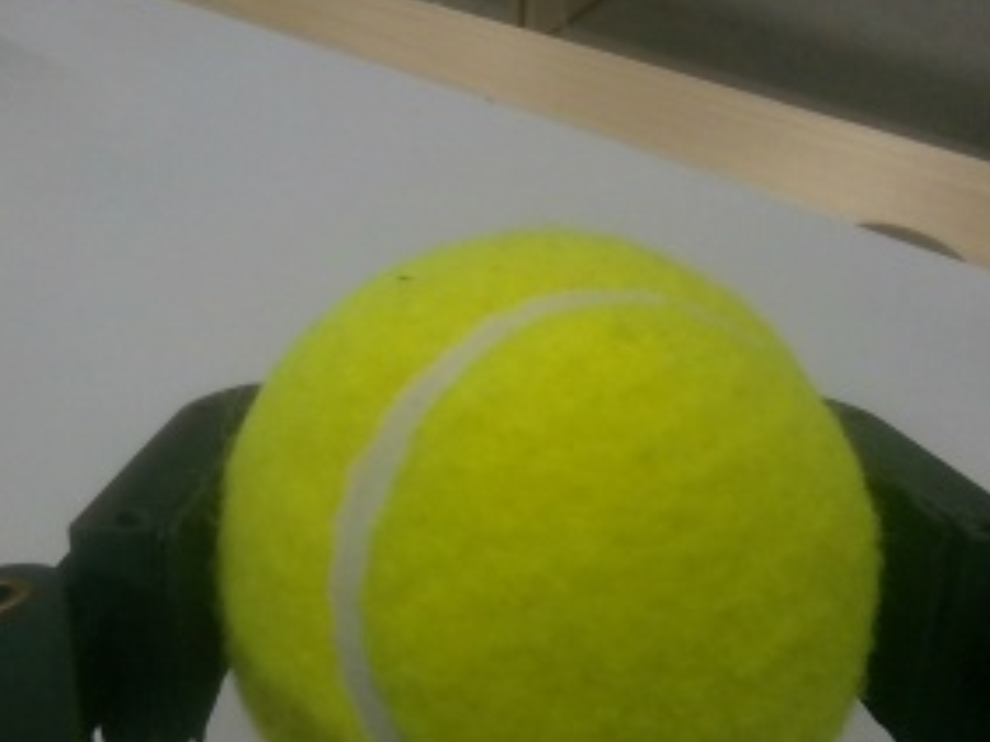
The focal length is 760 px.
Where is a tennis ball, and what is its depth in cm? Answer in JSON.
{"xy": [547, 568], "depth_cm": 5.8}
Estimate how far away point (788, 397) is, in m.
0.07
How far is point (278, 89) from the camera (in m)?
0.30
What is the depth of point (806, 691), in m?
0.06
